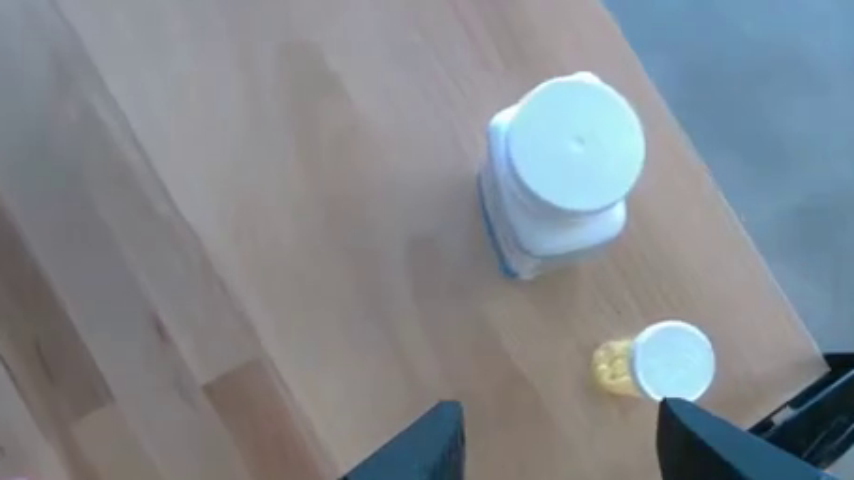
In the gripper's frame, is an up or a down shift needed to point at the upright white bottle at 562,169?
Up.

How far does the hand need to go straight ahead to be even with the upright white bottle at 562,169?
Around 0.076 meters.

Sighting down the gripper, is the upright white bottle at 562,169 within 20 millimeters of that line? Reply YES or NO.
NO.

